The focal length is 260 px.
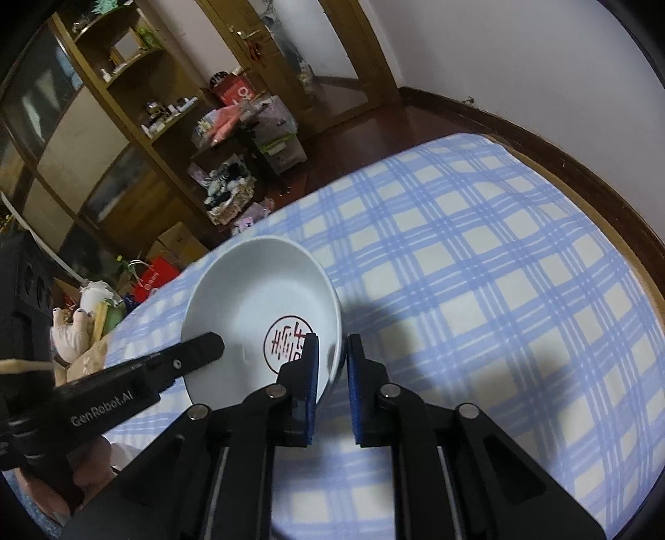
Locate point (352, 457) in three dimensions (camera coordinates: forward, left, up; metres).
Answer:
(0.147, -0.015, -0.128)

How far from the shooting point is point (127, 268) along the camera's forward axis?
104.1cm

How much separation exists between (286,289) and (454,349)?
123 millimetres

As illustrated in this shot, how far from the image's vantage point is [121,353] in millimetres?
391

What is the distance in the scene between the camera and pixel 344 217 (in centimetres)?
29.0

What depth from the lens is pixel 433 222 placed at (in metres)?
0.230

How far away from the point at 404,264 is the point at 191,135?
57.42 inches

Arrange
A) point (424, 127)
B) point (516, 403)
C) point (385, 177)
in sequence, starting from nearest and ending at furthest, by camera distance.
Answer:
point (516, 403)
point (385, 177)
point (424, 127)

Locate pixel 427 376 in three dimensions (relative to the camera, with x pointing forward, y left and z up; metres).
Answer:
(0.158, -0.066, -0.070)

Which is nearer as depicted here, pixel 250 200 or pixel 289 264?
pixel 289 264

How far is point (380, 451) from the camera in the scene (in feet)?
0.467

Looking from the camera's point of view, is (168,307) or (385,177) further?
(168,307)

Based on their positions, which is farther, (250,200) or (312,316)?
(250,200)

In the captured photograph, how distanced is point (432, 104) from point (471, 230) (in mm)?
1642

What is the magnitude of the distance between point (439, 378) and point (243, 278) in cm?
15.0

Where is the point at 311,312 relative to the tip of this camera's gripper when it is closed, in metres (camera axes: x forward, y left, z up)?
(0.025, 0.013, 0.014)

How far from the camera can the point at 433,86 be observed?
1193mm

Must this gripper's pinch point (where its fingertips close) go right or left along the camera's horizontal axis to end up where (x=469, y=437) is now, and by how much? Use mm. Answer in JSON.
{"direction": "right", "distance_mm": 37}

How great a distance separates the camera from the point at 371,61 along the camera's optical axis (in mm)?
1330

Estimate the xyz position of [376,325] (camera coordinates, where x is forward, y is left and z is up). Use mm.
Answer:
(198, -36, -39)

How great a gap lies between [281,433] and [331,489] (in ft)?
0.431

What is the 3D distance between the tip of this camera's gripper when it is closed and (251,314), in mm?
71

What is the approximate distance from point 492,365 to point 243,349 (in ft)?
0.565

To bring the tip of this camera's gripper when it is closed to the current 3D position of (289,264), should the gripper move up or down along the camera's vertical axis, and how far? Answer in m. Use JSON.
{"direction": "up", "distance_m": 0.043}

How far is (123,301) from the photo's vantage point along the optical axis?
902 mm

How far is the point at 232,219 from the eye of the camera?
1186mm

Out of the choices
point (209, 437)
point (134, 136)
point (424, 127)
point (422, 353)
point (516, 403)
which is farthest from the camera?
point (424, 127)
